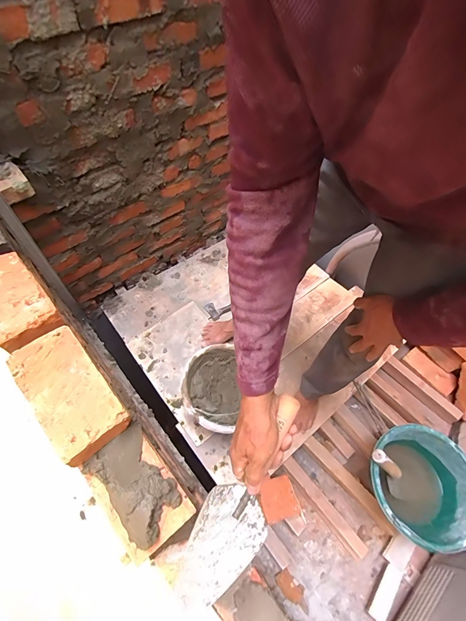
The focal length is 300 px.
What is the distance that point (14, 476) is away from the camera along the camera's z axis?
0.738m

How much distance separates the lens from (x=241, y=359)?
0.370 m

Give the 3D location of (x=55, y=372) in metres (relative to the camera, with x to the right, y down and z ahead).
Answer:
(-0.268, 0.093, 0.456)

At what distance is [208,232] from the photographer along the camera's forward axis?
1.378m

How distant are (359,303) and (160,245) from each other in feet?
2.818

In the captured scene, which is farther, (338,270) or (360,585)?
(338,270)

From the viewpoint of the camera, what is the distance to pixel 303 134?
24.5 centimetres

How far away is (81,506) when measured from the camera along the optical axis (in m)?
0.731

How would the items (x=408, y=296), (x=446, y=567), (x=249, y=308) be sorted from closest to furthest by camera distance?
(x=249, y=308)
(x=408, y=296)
(x=446, y=567)

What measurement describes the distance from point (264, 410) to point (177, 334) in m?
0.792

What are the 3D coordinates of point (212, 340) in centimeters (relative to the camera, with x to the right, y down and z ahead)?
(-7.4, 10.7, 109.4)

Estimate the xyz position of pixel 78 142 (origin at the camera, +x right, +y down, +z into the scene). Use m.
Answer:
(-0.379, -0.413, 0.743)

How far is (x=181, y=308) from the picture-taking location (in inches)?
46.75

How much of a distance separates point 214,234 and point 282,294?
44.79 inches

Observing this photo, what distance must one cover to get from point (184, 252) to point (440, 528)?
49.25 inches

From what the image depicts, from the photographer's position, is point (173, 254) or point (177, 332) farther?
point (173, 254)

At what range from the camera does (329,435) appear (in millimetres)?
1012

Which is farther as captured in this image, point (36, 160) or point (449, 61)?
point (36, 160)

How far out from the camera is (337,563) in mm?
853

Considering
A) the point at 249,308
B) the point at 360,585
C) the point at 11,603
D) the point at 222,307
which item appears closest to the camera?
the point at 249,308

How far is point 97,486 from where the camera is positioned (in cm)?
44.7

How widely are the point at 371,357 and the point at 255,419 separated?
0.374 metres

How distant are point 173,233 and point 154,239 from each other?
9.1 cm
